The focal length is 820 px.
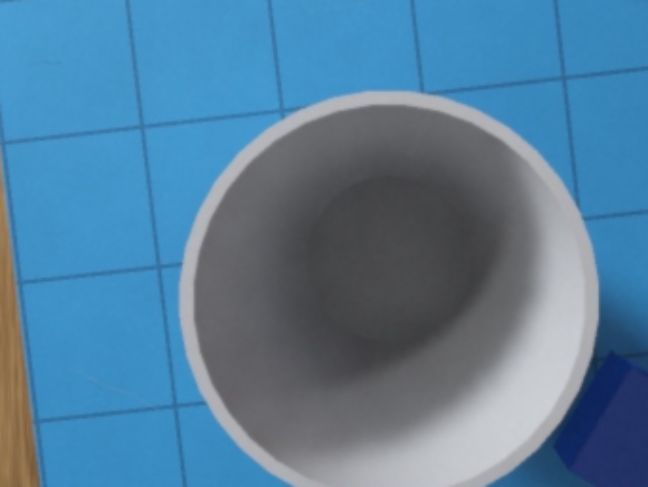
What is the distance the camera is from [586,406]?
0.28m

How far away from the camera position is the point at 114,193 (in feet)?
0.97

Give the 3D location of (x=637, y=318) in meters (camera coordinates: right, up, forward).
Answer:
(0.111, -0.027, 0.284)

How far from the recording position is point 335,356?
0.851 feet

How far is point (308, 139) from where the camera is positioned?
19.4 cm

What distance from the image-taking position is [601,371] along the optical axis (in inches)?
11.13

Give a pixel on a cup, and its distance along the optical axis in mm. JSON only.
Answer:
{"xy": [388, 299], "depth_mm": 287}

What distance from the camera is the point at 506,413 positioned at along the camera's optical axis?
7.69 inches

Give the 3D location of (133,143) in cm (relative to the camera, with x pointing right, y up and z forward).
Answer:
(-6.7, 3.6, 29.6)

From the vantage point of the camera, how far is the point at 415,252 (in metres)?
0.29

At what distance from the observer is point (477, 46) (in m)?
0.28

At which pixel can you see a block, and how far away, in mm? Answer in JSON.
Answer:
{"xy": [624, 428], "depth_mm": 262}
